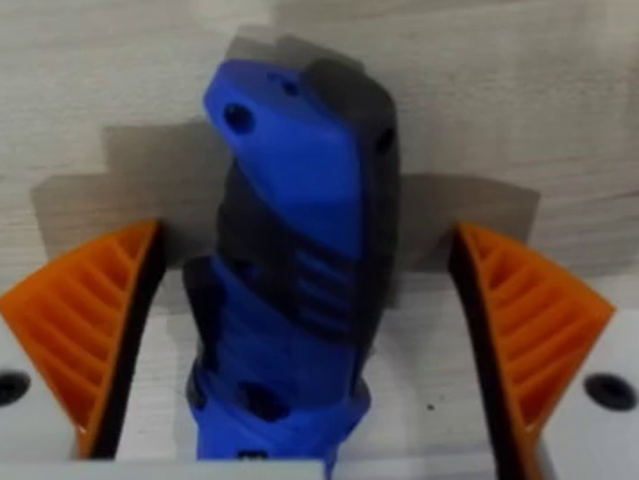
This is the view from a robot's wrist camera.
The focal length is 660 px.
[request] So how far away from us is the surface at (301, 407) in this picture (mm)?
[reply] ~191 millimetres
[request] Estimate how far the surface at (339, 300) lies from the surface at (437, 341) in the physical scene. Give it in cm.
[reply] ~7.9 centimetres
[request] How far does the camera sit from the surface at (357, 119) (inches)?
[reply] ~6.5 inches
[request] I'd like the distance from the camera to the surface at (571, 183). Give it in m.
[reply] ~0.205 metres
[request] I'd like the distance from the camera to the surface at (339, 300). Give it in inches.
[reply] ~6.9 inches
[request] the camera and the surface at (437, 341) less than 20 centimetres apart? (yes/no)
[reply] no
